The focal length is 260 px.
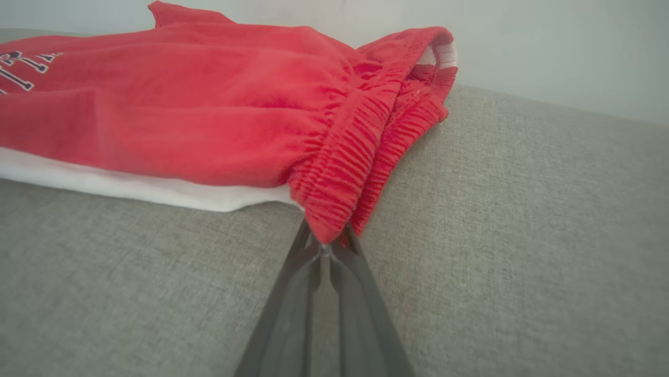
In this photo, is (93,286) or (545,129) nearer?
(93,286)

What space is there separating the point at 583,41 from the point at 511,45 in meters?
0.07

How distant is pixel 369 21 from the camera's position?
30.6 cm

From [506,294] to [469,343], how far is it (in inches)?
1.01

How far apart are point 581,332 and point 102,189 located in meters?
0.22

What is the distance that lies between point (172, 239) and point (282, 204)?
1.94 inches

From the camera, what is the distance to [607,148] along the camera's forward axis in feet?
0.48

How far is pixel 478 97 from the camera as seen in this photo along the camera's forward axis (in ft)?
0.59

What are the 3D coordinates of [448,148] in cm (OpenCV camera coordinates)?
(6.4, -3.3, 14.3)

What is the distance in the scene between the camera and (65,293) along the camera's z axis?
0.315ft

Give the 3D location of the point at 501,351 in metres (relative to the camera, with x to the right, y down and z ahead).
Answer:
(0.057, 0.049, 0.085)

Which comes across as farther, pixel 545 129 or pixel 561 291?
pixel 545 129

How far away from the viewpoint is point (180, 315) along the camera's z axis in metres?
0.09

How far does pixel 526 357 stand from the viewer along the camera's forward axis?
84 mm

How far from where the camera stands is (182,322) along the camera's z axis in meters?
0.09

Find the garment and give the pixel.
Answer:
(208, 120)

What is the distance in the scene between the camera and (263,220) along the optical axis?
0.375 feet

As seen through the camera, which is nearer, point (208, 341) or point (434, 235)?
point (208, 341)
